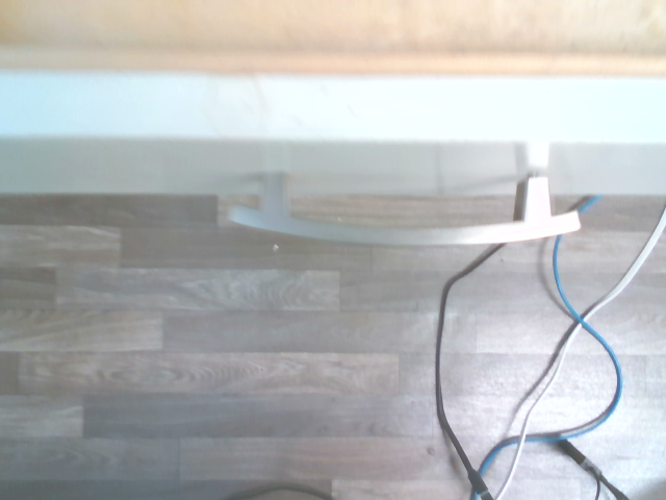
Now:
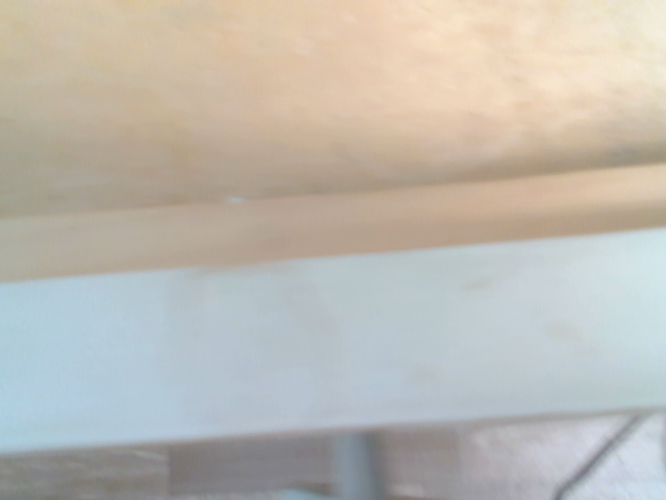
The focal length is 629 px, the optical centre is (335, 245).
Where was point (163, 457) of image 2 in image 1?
[117, 236]
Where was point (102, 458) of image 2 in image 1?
[60, 233]
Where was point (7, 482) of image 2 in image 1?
out of view
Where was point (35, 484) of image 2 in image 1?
out of view
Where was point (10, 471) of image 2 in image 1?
out of view
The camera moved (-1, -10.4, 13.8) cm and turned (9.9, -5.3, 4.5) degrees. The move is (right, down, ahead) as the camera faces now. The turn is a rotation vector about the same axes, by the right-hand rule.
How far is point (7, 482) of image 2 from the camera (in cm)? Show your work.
Match in image 1: out of view, so can't triangulate
Estimated depth ≈ 85.7 cm
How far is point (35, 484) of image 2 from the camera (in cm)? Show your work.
Match in image 1: out of view, so can't triangulate
Estimated depth ≈ 85.4 cm
